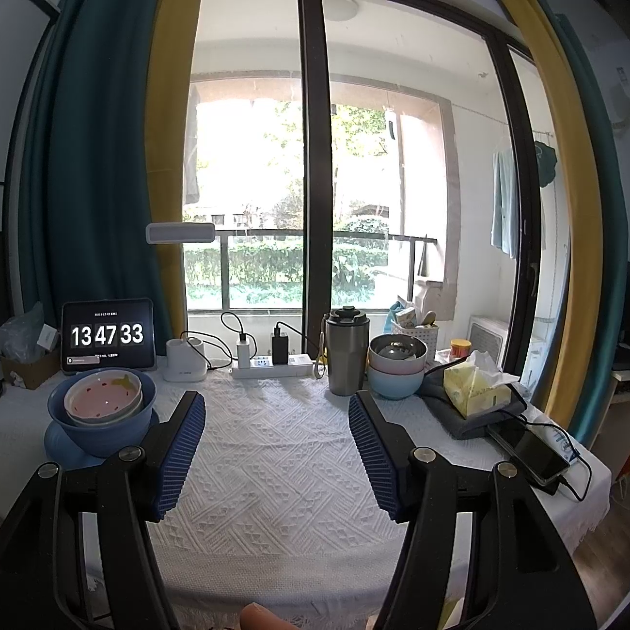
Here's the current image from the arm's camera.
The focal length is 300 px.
Question: The tissue pack or the tablet clock: which one is farther away from the camera?
Answer: The tablet clock

Question: narrower than 6 inches, the steel tumbler? Reply YES or NO.
Answer: YES

Question: Compute the real length of the steel tumbler.
Answer: 7.1 inches

Question: For this image, determine the depth of the power strip.
Answer: 26.3 inches

Question: If I'm looking through this camera, how far away is the steel tumbler?
Answer: 21.8 inches

